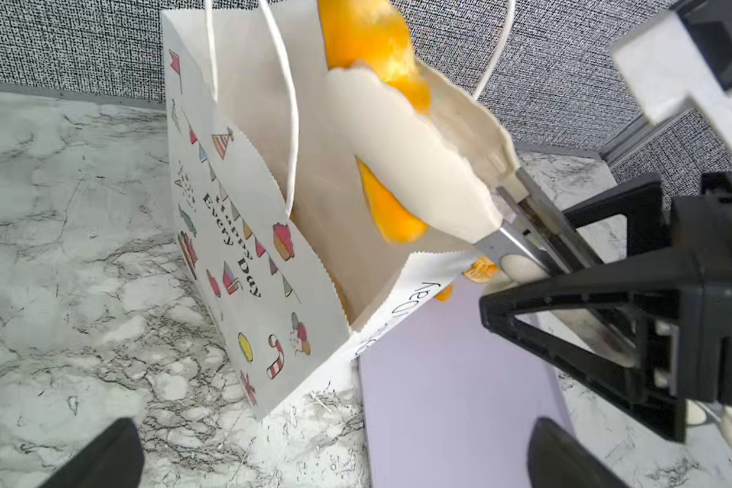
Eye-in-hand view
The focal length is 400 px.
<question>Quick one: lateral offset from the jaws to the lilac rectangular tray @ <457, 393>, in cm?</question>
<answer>15.2 centimetres right</answer>
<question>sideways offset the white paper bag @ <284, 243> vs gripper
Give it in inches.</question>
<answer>0.9 inches left</answer>
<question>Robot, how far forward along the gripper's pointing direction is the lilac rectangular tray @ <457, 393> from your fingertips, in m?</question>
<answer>0.264 metres</answer>
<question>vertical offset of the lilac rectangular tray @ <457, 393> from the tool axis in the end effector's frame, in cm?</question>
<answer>29.6 centimetres down</answer>
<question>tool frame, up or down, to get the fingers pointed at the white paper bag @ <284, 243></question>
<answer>down</answer>
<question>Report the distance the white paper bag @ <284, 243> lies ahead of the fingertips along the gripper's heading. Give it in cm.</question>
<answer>12.3 centimetres</answer>
